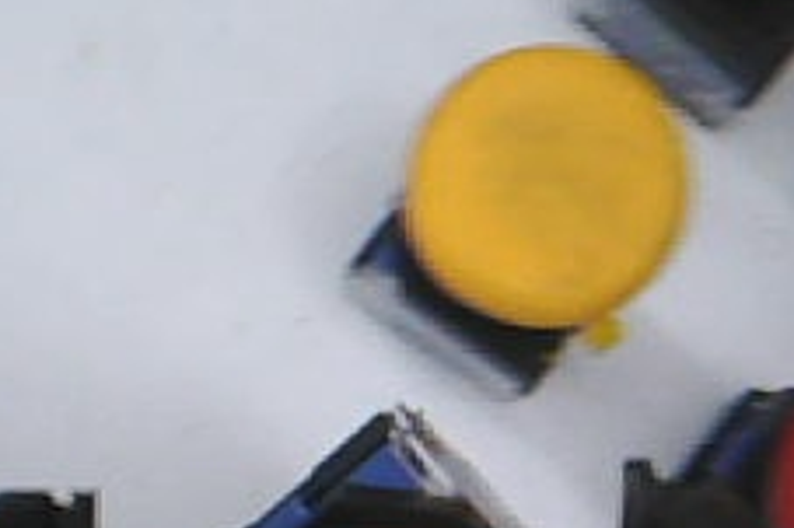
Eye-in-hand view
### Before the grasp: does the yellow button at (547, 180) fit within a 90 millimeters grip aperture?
yep

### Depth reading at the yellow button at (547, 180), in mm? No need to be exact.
approx. 223 millimeters

